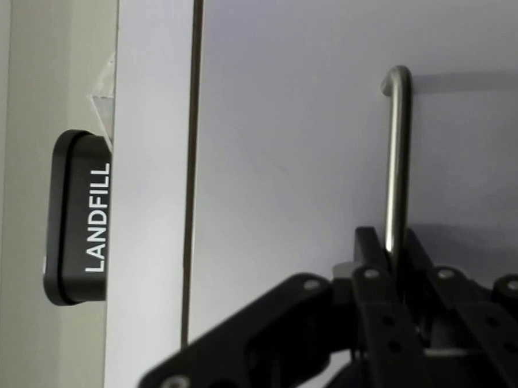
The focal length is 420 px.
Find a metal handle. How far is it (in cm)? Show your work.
Location: (396, 84)
Opposite edges: (395, 66), (400, 254)
Apparent size = √((400 − 395)² + (254 − 66)²) = 188 px
Real size ≈ 6.9 cm
Depth = focal length × real size ÷ apparent size = 420 × 6.9 ÷ 188 = 15.4 cm
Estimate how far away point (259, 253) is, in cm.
17.4
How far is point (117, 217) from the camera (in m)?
0.204
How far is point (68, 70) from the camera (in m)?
0.845
